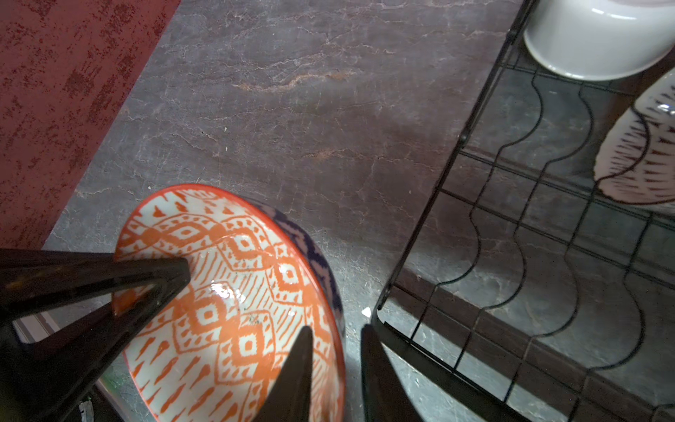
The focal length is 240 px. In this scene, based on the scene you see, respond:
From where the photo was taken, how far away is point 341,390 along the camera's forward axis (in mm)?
82

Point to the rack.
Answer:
(461, 141)

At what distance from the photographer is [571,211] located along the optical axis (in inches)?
8.07

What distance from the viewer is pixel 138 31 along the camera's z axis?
44.6 cm

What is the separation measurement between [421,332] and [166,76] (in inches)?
20.08

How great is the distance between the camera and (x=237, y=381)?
13.0 cm

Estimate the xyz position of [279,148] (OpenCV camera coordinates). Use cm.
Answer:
(-6.9, -6.7, 30.4)

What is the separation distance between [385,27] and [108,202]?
1.544 ft

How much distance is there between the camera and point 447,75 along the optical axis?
26.3 centimetres

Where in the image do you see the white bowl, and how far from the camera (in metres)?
[598, 39], 0.173 metres

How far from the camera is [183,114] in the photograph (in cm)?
36.7

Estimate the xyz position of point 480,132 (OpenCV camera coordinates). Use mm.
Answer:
(148, -68, 240)

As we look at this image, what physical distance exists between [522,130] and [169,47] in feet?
1.757

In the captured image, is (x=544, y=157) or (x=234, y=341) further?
(x=544, y=157)

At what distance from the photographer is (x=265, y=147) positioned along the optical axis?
1.020 feet

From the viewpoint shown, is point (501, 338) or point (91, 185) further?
point (91, 185)

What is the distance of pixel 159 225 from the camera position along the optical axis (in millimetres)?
109

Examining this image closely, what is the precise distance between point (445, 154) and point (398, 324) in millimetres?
164

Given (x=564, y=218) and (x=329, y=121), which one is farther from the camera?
(x=329, y=121)
